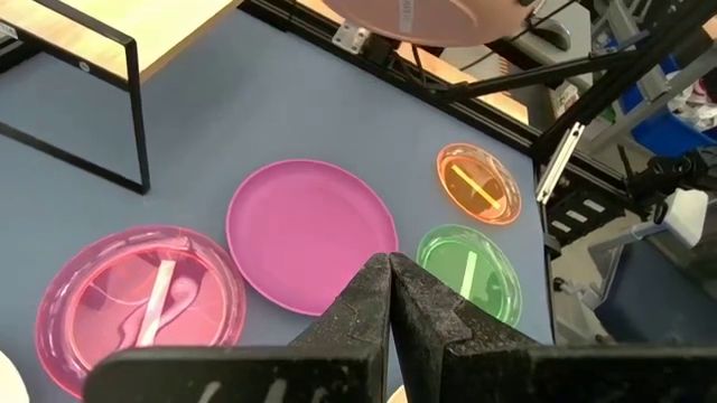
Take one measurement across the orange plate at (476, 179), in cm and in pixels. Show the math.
Actual span ≈ 15.7 cm
Opposite edges: (443, 148), (514, 219)
Span in the image = sqrt((514 - 443)^2 + (219 - 148)^2) = 100 px
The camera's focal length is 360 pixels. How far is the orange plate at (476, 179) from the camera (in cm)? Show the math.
Depth = focal length * actual span / span in the image = 360 * 15.7 / 100 = 56.5 cm
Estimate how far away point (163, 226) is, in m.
0.35
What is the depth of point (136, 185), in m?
0.37
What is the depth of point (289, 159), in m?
0.44
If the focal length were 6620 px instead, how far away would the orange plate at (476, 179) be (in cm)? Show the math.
Depth = focal length * actual span / span in the image = 6620 * 15.7 / 100 = 1039.3 cm
